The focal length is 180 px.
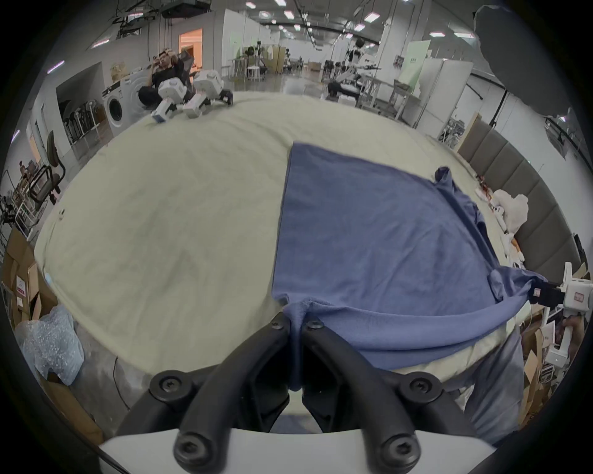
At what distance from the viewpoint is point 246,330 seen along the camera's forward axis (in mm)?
159

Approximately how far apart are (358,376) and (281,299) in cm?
14.1

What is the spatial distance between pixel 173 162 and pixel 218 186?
162 mm

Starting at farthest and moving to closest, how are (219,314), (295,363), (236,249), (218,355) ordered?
(236,249), (219,314), (218,355), (295,363)

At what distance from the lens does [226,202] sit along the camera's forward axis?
0.25 meters

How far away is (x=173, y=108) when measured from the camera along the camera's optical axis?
50.4 cm

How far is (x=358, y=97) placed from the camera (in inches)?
107.78

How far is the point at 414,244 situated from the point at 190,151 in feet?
1.64

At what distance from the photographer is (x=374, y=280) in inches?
8.28

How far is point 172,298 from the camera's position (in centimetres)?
16.0

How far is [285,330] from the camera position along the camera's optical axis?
8.2cm

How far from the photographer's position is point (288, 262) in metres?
0.21

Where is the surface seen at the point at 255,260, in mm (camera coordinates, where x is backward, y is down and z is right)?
(-204, 27, -50)

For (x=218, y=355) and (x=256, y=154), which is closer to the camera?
(x=218, y=355)

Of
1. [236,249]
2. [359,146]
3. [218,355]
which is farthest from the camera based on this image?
[359,146]

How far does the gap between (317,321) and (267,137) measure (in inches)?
16.76

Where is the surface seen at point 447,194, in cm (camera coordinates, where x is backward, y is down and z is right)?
(-36.3, -12.1, 42.5)

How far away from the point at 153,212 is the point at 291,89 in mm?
4387

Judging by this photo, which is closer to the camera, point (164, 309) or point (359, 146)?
point (164, 309)

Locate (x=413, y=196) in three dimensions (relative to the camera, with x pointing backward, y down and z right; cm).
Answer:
(-33.9, -9.4, 26.7)

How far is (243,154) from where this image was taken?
328 millimetres

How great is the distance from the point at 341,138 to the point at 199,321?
529mm
